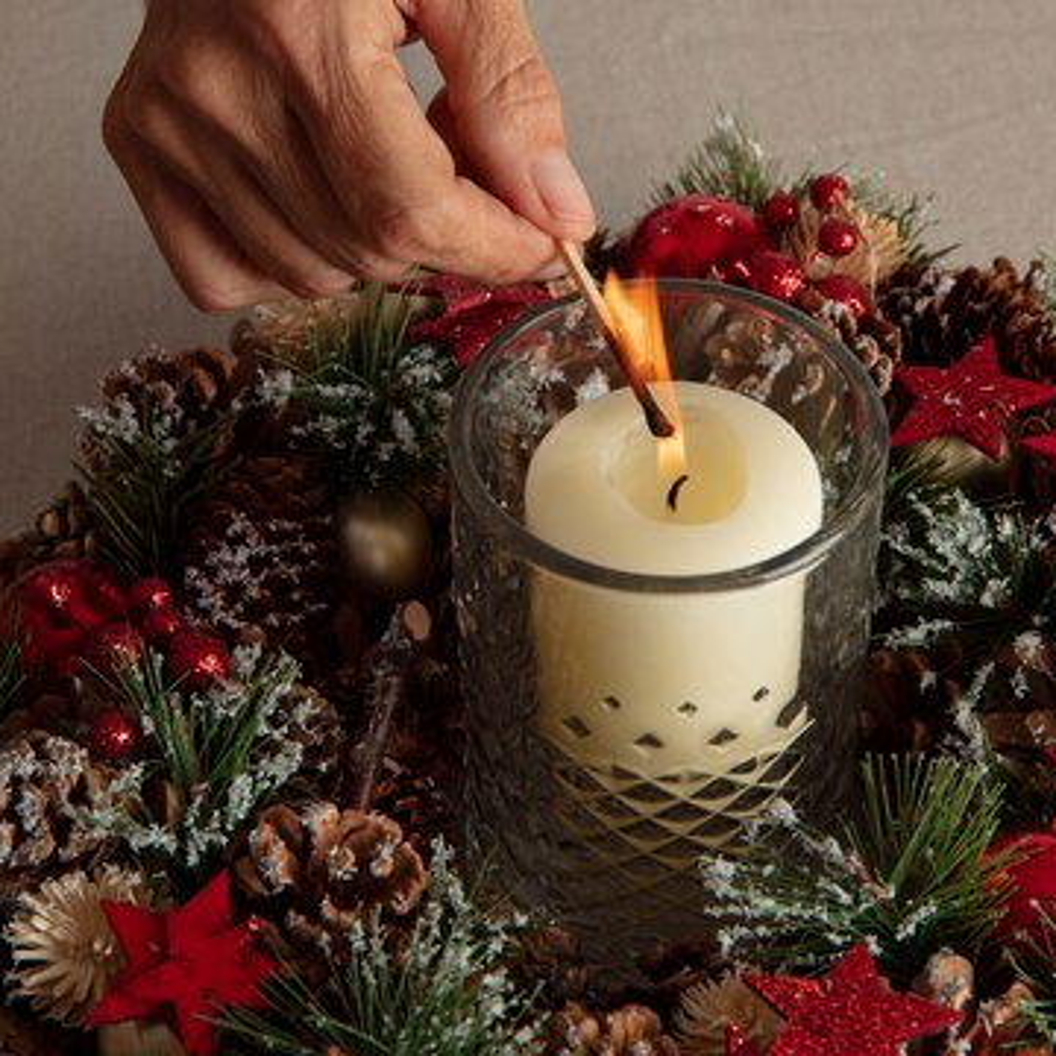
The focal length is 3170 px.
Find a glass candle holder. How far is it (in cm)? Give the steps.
Location: (655, 605)
Opposite edges: (596, 963), (708, 283)
Size in pixels = √((708 − 596)² + (963 − 283)²) = 689 px
Real size ≈ 16.4 cm
Depth = focal length × real size / size in pixels = 3170 × 16.4 / 689 = 75.5 cm
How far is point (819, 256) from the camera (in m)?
0.865
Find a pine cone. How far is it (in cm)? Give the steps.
Location: (268, 561)
Opposite edges: (244, 459), (306, 673)
Size in pixels = √((306 − 244)² + (673 − 459)²) = 223 px
Real size ≈ 5.9 cm
Depth = focal length × real size / size in pixels = 3170 × 5.9 / 223 = 83.9 cm
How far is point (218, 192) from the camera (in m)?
0.849
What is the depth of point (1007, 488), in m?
0.839
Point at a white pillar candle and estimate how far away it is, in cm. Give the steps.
Location: (649, 635)
Opposite edges: (661, 778), (682, 382)
Size in pixels = √((682 − 661)² + (778 − 382)²) = 397 px
Real size ≈ 9.2 cm
Depth = focal length × real size / size in pixels = 3170 × 9.2 / 397 = 73.5 cm
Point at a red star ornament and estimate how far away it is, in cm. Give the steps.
Location: (849, 1019)
Opposite edges: (749, 981), (948, 1028)
Size in pixels = √((948 − 749)² + (1028 − 981)²) = 204 px
Real size ≈ 4.5 cm
Depth = focal length × real size / size in pixels = 3170 × 4.5 / 204 = 69.9 cm
